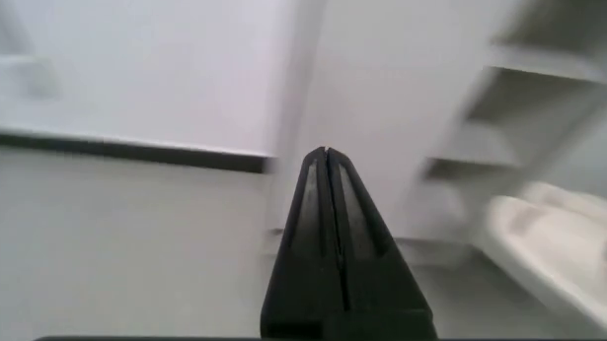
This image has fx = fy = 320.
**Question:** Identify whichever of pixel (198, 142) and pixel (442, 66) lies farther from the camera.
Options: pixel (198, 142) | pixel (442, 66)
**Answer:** pixel (198, 142)

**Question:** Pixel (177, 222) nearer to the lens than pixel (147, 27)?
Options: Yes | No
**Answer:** No

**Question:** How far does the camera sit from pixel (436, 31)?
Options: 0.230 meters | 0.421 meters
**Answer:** 0.421 meters

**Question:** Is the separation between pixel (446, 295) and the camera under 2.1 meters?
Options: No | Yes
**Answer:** Yes

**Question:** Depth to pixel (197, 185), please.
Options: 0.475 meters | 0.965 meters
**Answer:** 0.965 meters

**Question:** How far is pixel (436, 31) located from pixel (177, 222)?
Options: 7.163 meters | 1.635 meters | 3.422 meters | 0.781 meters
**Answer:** 0.781 meters

